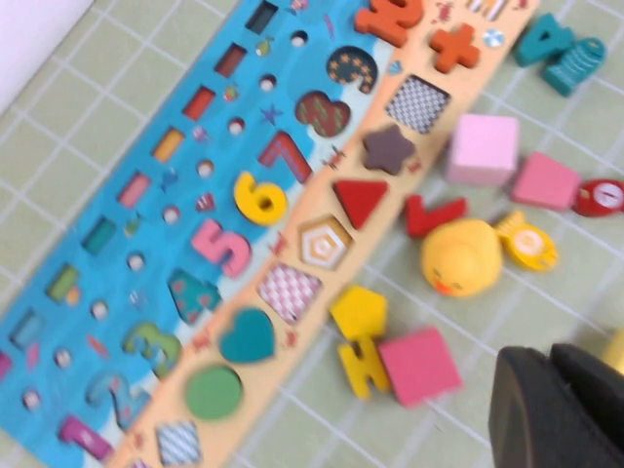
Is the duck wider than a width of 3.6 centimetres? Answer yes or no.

Yes.

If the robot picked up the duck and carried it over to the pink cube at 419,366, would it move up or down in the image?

Down.

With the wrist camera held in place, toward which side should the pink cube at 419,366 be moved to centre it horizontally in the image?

Left.

